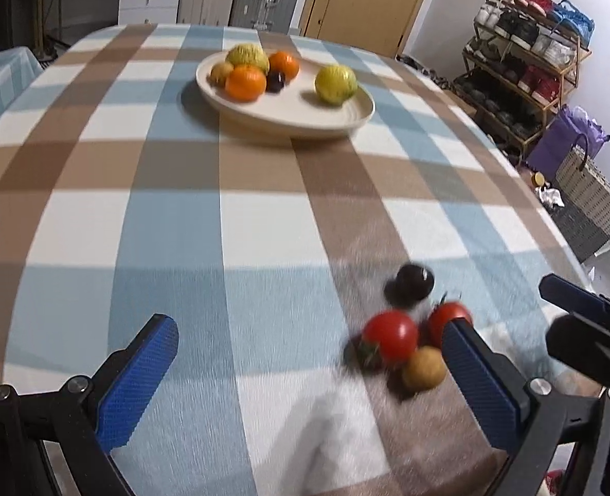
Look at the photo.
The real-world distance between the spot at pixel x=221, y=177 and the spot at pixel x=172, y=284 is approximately 97 mm.
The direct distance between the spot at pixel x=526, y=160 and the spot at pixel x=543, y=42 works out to 641 mm.
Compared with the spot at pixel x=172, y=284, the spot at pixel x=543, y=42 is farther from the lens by 808 mm.
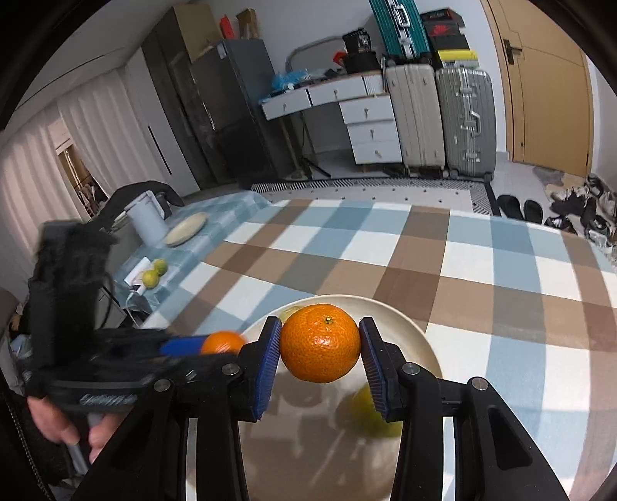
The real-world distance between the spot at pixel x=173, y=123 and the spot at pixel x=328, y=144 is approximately 1868 mm.
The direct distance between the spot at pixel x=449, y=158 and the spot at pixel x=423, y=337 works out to 1516 mm.
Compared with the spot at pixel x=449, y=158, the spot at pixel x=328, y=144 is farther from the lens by 739 mm.
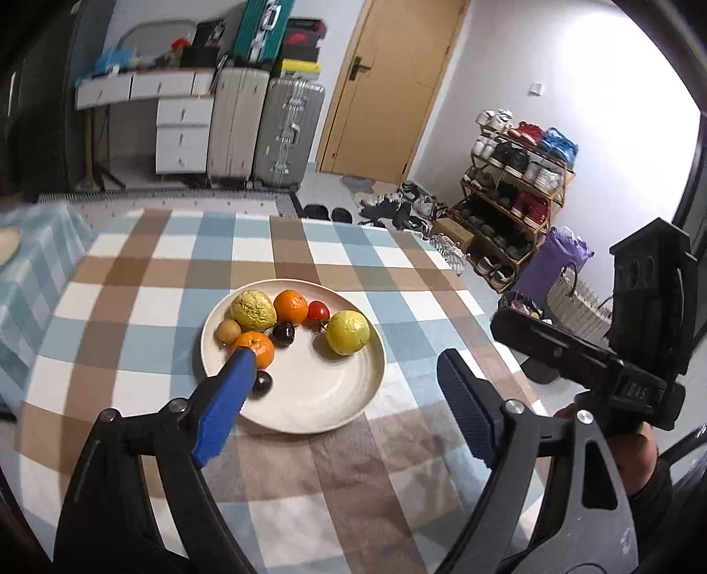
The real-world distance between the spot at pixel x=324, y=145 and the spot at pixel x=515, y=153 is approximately 1530 mm.
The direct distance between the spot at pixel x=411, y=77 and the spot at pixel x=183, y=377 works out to 2614 mm.
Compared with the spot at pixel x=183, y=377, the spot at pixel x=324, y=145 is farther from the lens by 1908 mm.
